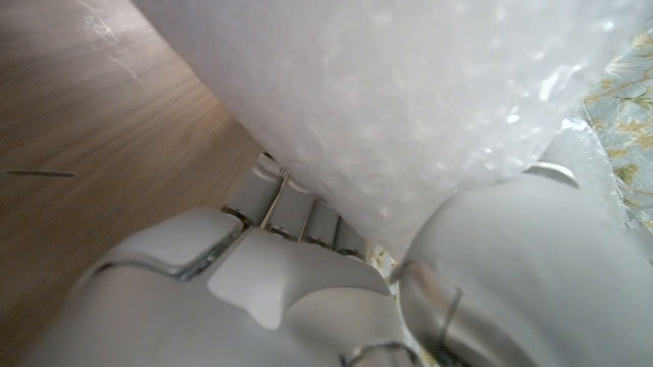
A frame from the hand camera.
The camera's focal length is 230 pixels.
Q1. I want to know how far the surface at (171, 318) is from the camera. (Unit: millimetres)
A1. 48mm

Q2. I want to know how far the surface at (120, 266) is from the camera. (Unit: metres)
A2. 0.053m

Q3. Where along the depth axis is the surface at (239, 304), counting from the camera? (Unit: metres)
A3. 0.055m

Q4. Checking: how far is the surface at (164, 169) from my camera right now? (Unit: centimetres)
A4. 17.1cm

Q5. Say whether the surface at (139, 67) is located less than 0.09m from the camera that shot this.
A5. no

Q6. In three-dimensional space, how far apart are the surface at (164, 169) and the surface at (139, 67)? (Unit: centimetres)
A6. 6.7cm

